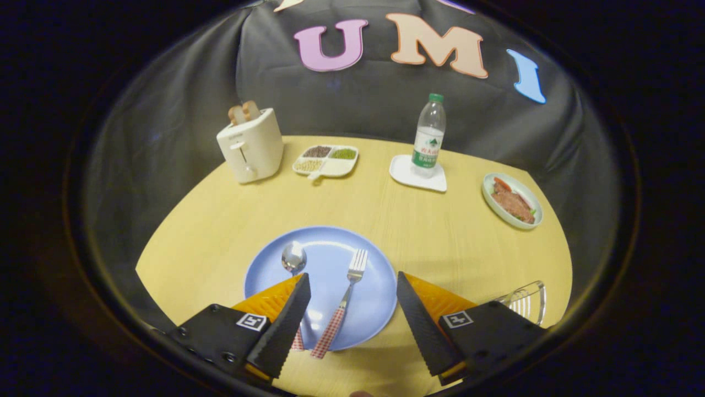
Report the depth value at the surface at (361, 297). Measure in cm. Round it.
20 centimetres

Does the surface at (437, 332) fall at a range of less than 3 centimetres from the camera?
no

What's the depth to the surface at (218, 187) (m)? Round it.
0.38 metres

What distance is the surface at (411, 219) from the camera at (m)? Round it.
0.31 metres

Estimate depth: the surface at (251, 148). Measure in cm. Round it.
34 centimetres

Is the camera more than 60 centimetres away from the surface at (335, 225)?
no

